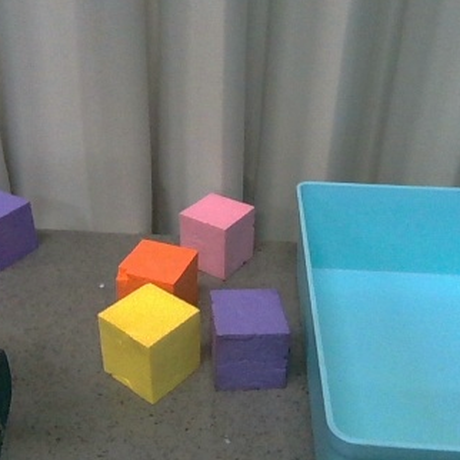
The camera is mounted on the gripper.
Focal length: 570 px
Q: Relative to where the hand is now, is the yellow cube left or right?
A. right B. left
A: B
Q: Would the yellow cube remain out ahead of the end effector after it moves 13 centimetres forward?
A. Yes B. No
A: A
